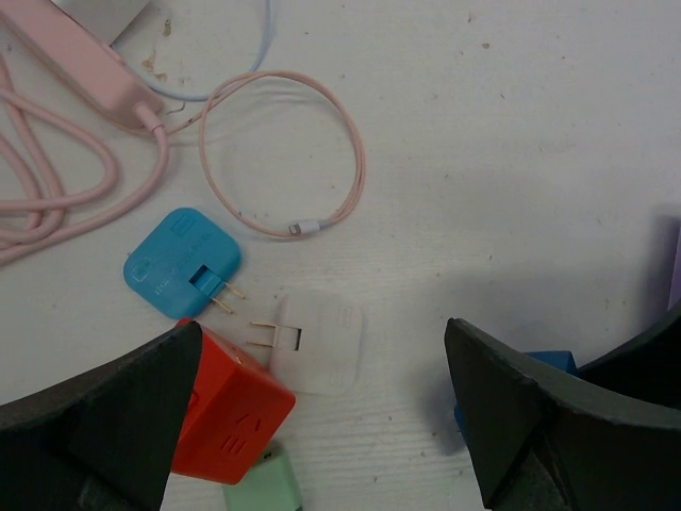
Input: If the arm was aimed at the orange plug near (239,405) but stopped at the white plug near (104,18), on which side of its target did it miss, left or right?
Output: Left.
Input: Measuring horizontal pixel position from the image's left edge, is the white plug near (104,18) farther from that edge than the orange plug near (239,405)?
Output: No.
